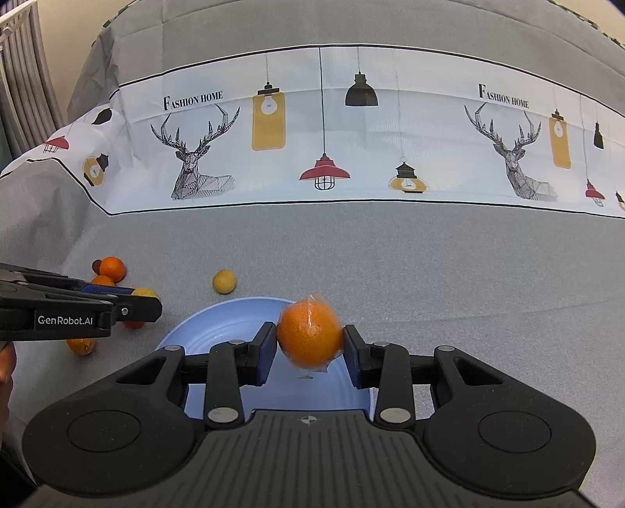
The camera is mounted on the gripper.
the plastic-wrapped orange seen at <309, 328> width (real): 3.1 centimeters.
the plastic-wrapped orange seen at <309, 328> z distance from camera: 13.5 centimeters.
